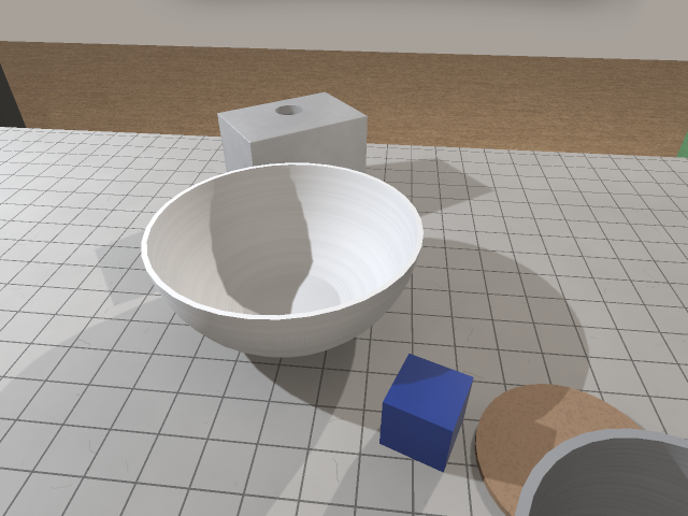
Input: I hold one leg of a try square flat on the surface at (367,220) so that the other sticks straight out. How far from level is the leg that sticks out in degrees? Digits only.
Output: 26
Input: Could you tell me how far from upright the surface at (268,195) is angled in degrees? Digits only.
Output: 19
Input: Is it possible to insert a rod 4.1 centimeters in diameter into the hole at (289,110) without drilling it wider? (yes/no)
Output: no
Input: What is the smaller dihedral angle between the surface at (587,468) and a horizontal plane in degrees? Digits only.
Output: 84
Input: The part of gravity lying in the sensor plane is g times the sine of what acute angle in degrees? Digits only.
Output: 53
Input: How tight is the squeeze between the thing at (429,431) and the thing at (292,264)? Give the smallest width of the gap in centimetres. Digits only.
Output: 2.5
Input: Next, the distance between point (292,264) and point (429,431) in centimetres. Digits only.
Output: 17.4
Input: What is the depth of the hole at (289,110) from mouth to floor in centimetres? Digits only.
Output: 0.7
